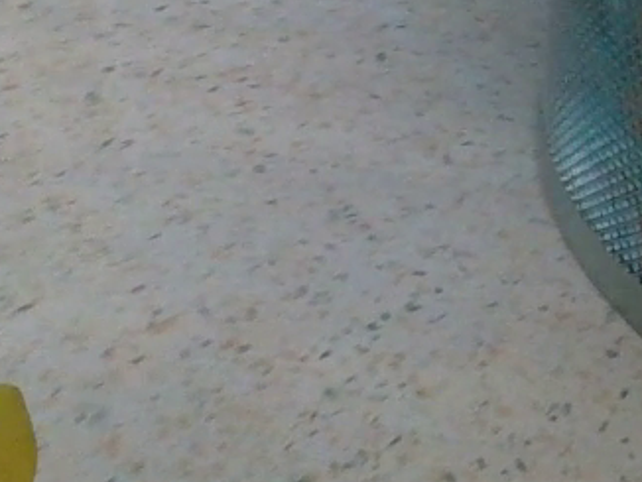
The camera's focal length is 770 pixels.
Of the surface at 26,221 and the surface at 558,390, the one sitting further away is the surface at 26,221.
Out of the surface at 195,260 and the surface at 97,136, closest to the camera is the surface at 195,260.
The camera is separated from the surface at 174,225 by 23.1 centimeters.
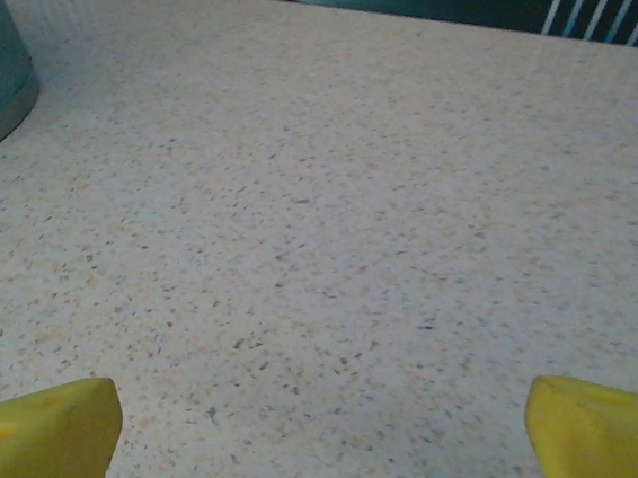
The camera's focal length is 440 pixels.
Of the surface at 621,107 and the surface at 106,271, the one sitting further away is the surface at 621,107.
The camera is separated from the surface at 277,366 by 19.1 centimeters.
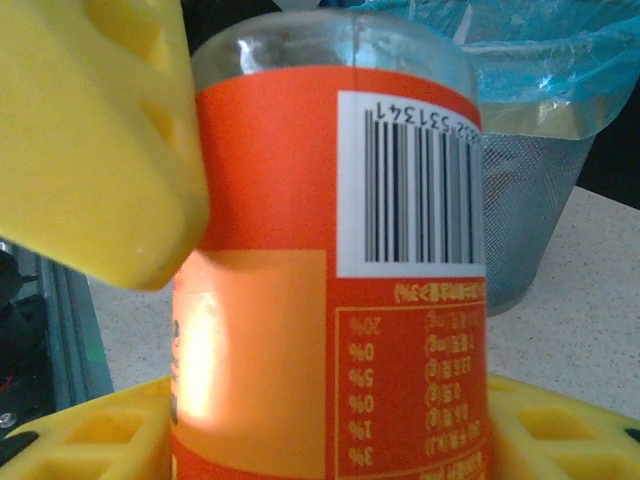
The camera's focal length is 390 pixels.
Of the surface at 159,429 and the surface at 542,340, the one sitting further away is the surface at 542,340.
The camera is separated from the surface at 482,420 by 6.5 centimeters.
